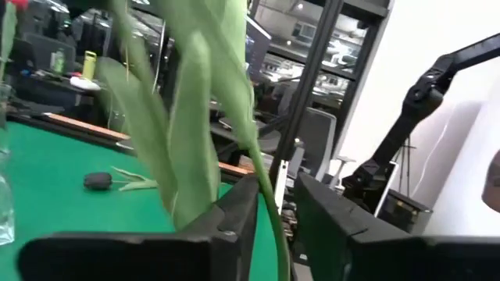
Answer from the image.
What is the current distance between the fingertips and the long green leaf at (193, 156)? 37 millimeters
